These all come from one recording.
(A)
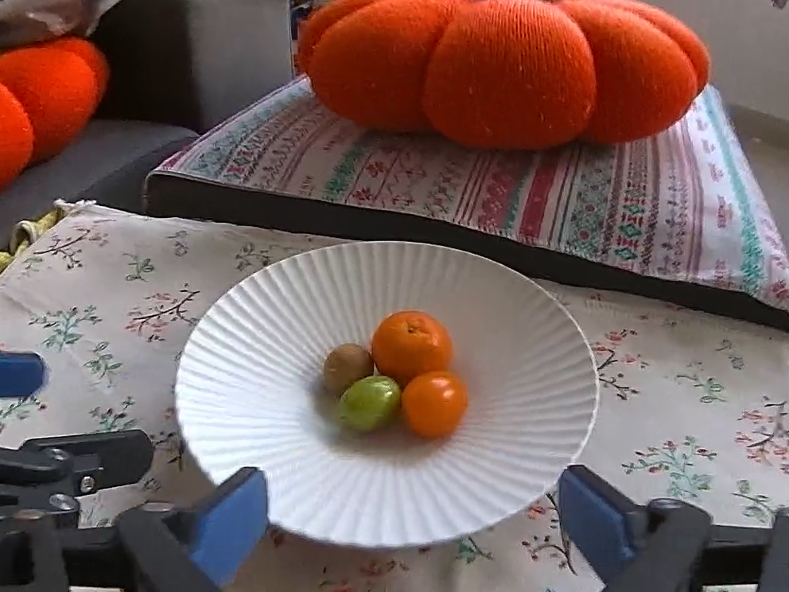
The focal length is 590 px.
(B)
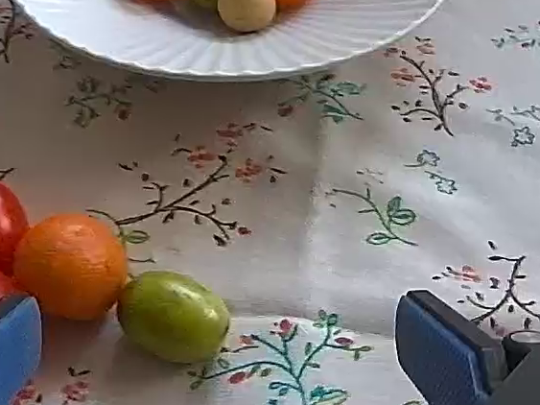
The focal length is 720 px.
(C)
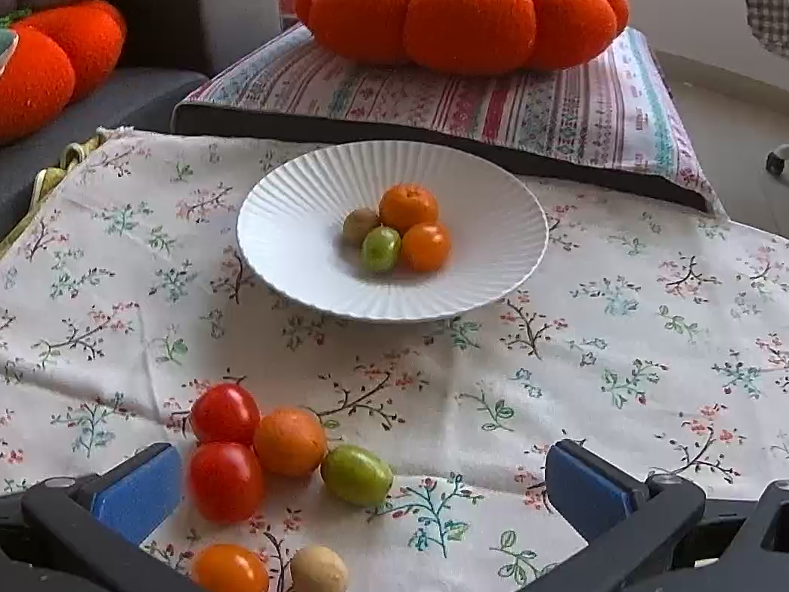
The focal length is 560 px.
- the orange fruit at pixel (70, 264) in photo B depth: 0.217m
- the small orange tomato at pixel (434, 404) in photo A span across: 0.034m
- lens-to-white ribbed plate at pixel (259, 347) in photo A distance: 0.320m
